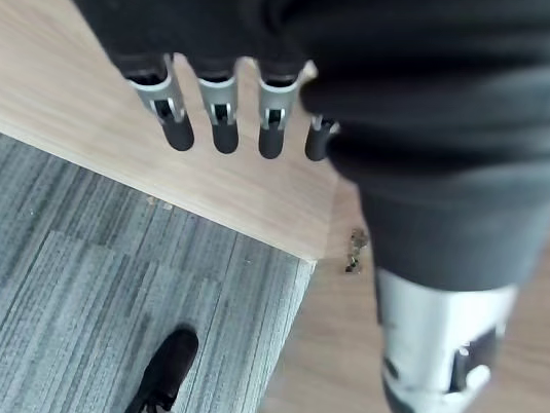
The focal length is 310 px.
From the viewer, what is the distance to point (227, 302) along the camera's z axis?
0.632 metres

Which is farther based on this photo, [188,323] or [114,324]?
[188,323]

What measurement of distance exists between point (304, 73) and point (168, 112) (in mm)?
127

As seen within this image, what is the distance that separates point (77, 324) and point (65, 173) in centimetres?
24.4

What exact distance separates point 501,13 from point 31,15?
618 millimetres

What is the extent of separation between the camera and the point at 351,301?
0.616m

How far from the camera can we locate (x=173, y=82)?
0.122 m

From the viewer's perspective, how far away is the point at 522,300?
409mm

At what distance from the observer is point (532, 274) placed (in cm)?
40.8

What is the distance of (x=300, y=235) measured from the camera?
67.0 cm

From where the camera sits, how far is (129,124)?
0.505m

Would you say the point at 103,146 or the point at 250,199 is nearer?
the point at 103,146

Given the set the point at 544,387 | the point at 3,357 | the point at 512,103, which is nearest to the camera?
the point at 512,103

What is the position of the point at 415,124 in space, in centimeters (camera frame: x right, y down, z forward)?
(1.6, -0.9, 3.5)

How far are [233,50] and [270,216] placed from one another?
1.849 ft

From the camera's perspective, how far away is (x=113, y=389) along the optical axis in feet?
1.633

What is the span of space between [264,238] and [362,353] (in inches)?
11.49

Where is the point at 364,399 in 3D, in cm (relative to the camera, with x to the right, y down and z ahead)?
(15.7, 34.0, 54.8)

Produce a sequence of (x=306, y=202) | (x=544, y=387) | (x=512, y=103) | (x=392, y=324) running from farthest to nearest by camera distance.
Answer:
(x=306, y=202), (x=544, y=387), (x=392, y=324), (x=512, y=103)

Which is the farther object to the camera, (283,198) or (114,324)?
(283,198)

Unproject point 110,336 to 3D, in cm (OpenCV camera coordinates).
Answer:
(-27.3, 21.5, 50.7)

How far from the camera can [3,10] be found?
42.8 cm

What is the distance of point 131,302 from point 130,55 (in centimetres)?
54.1
